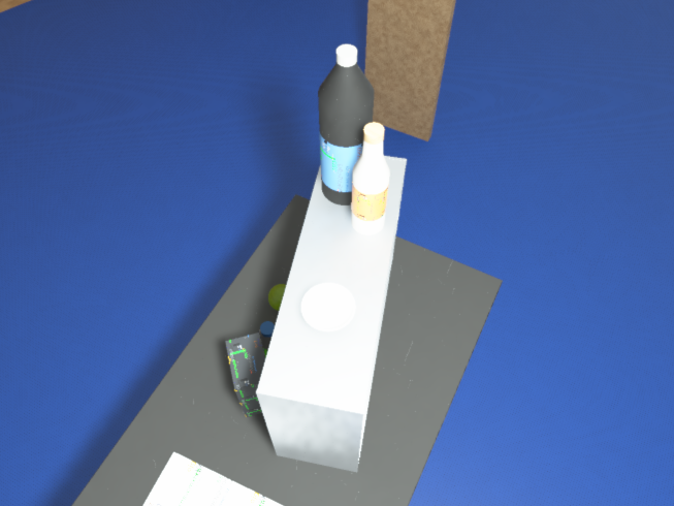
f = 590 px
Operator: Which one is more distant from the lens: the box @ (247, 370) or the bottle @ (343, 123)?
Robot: The box is the more distant one.
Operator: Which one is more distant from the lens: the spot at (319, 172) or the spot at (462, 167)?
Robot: The spot at (462, 167) is the more distant one.
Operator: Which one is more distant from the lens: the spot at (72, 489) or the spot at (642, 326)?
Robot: The spot at (642, 326) is the more distant one.
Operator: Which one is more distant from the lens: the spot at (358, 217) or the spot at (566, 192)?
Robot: The spot at (566, 192) is the more distant one.
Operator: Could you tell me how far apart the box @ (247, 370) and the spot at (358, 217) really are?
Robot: Roughly 14.3 inches.
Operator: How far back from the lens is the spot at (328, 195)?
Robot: 42.3 inches or so.
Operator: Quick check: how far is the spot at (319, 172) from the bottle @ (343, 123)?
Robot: Estimated: 9.0 inches.
